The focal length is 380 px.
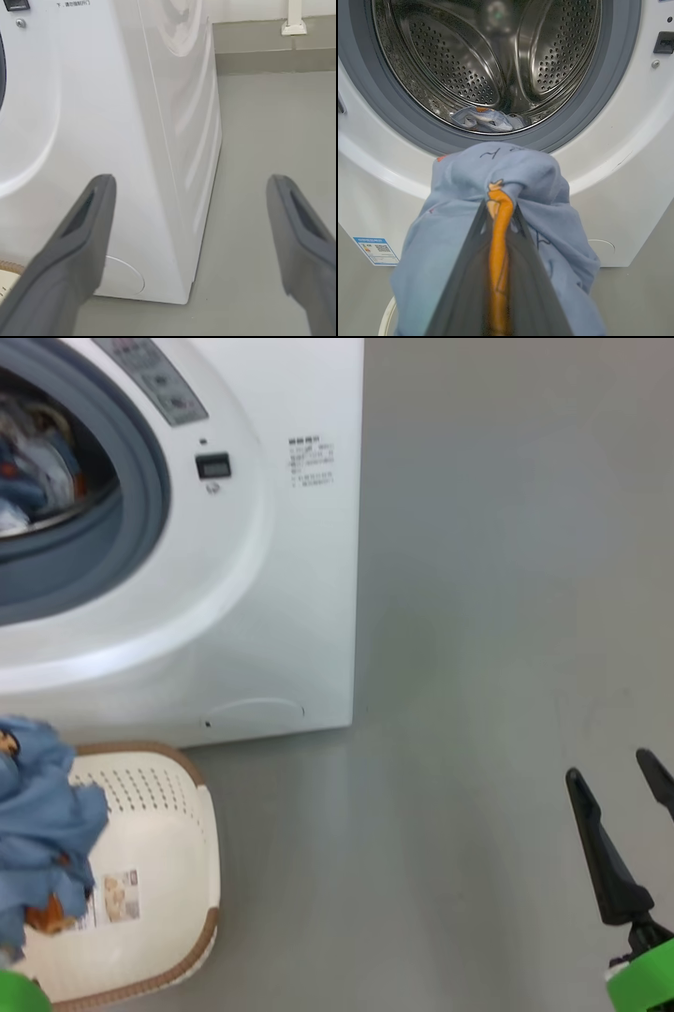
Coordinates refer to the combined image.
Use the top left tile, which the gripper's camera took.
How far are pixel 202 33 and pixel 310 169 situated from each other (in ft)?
1.15

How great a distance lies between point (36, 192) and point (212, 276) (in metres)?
0.30

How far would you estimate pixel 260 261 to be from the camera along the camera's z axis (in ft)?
1.97

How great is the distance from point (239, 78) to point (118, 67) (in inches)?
31.69

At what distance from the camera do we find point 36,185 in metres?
0.44

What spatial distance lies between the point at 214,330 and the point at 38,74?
15.77 inches

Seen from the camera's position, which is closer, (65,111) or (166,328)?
(65,111)

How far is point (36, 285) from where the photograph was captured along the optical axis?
0.223 feet

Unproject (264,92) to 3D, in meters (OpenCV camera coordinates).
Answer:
(0.252, -0.198, 0.976)

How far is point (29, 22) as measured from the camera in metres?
0.32

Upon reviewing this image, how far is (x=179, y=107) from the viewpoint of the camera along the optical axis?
459 mm

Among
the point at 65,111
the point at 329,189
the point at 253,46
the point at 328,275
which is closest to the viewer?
the point at 328,275

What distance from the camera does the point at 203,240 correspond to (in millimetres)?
645

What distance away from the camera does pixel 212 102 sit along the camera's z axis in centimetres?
67.6

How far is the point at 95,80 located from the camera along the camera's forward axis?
32.1cm

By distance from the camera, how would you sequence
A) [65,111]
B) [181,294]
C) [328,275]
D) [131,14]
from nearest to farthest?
1. [328,275]
2. [131,14]
3. [65,111]
4. [181,294]

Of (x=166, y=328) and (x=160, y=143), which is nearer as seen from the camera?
(x=160, y=143)

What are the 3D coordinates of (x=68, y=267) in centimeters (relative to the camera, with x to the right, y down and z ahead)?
(-1.8, 1.8, 7.3)

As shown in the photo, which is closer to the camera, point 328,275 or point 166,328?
point 328,275

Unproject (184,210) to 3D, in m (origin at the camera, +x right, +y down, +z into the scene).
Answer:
(0.022, 0.054, 0.503)

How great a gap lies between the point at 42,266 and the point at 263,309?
52.7cm

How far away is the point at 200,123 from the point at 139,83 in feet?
0.87

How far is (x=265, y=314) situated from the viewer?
536mm
